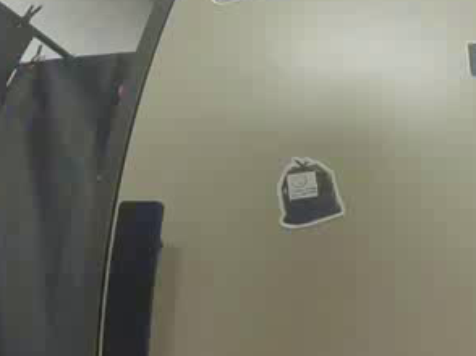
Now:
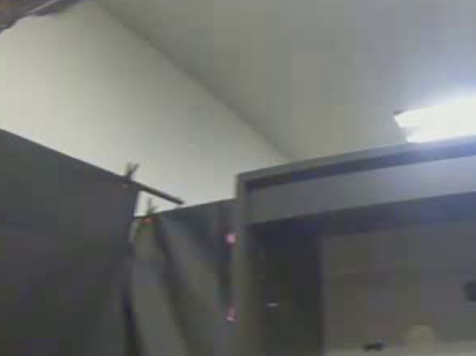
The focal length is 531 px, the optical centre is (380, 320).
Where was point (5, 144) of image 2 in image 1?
out of view
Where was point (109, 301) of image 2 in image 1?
out of view
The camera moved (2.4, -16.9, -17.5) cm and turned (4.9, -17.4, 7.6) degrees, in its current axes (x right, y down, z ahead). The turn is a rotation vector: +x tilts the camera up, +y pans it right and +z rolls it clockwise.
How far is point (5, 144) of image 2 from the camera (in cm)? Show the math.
In image 1: out of view, so can't triangulate
Estimated depth: about 93.7 cm
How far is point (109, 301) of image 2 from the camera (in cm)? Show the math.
In image 1: out of view, so can't triangulate
Estimated depth: about 126.3 cm
